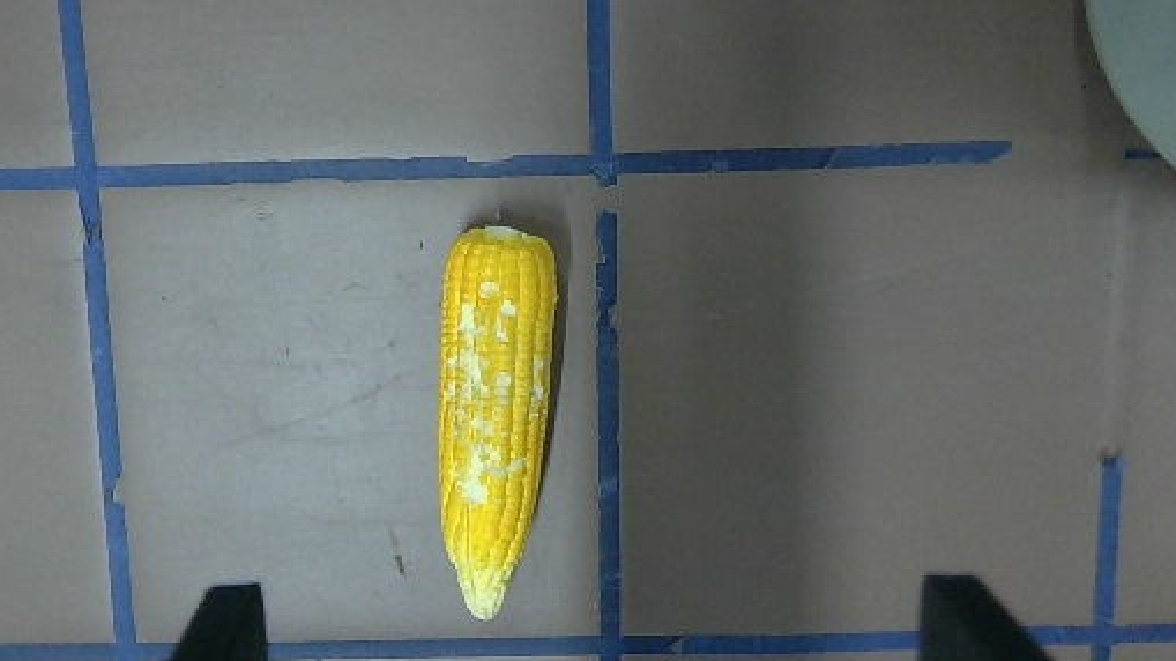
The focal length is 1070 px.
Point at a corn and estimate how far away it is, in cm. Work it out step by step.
Pixel: (502, 269)
Edges: (478, 618), (503, 228)
Size in the image = sqrt((503 - 478)**2 + (618 - 228)**2) = 391 px
Real size ~ 17.4 cm
Distance = focal length * real size / size in the image = 1070 * 17.4 / 391 = 47.6 cm
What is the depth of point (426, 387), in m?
0.500
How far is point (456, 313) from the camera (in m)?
0.454
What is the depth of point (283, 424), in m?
0.503
